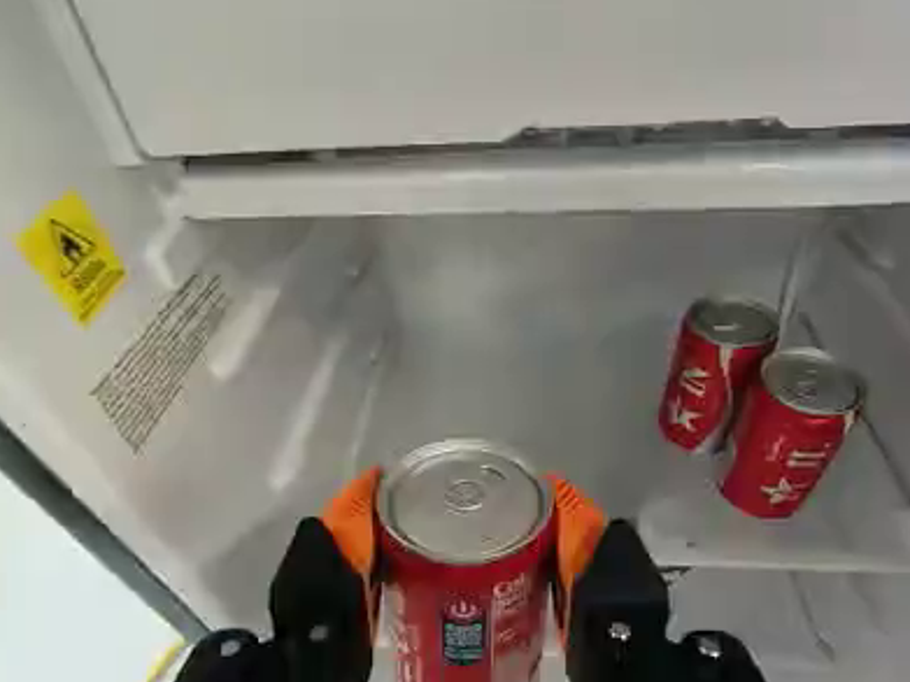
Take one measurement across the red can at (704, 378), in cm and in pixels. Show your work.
Real size: about 10.7 cm
Opposite edges: (672, 442), (743, 301)
Size in pixels = sqrt((743 - 672)^2 + (442 - 301)^2) = 158 px
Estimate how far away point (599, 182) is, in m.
0.182
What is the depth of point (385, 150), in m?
0.189
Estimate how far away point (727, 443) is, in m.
0.361
